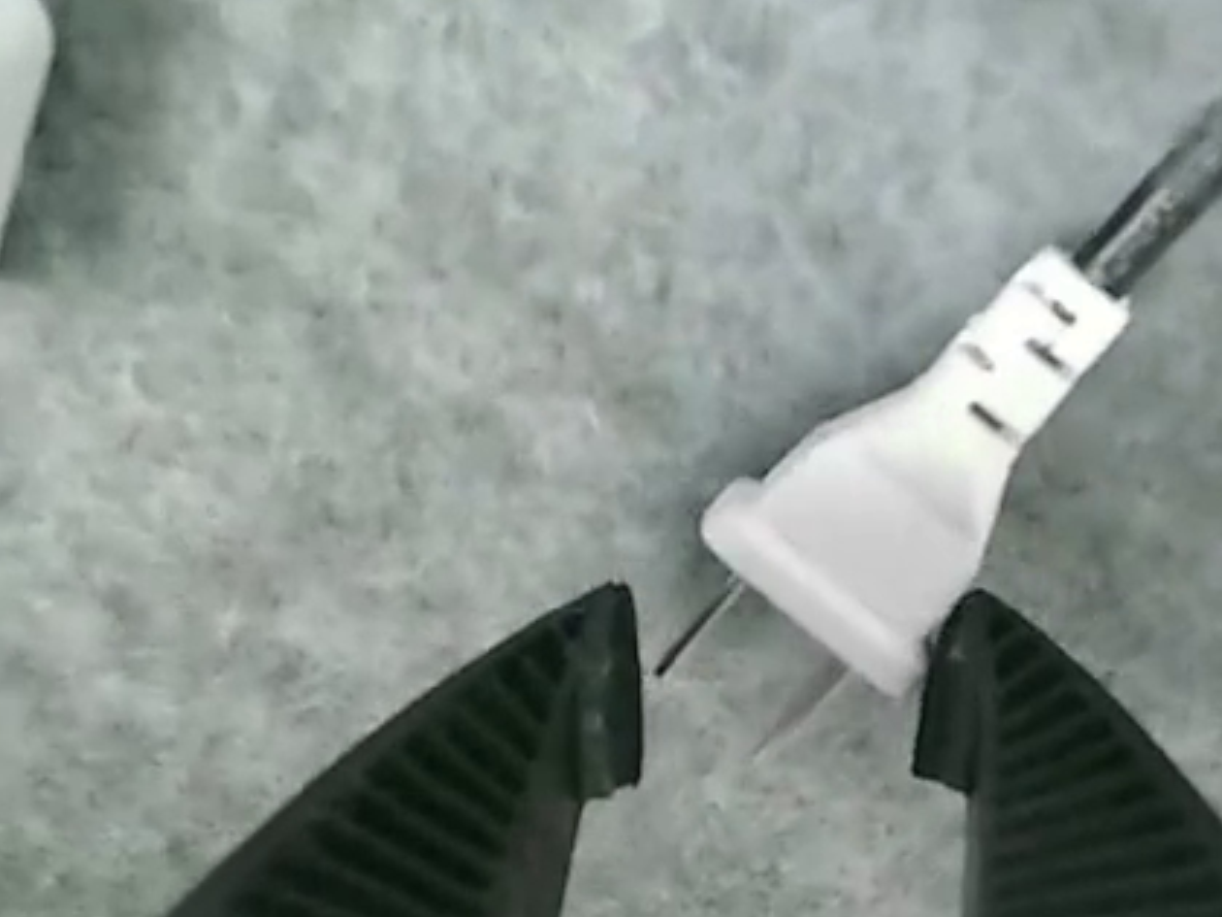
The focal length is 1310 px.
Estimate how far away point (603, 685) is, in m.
0.112
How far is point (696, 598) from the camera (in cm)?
13.1
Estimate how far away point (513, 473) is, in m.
0.126
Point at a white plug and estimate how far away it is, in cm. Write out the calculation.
Position in the image: (859, 537)
Opposite edges: (793, 618), (1074, 269)
Span in the image = sqrt((1074 - 793)^2 + (618 - 269)^2) = 448 px
Actual span: about 3.9 cm
Depth = focal length * actual span / span in the image = 1310 * 3.9 / 448 = 11.4 cm
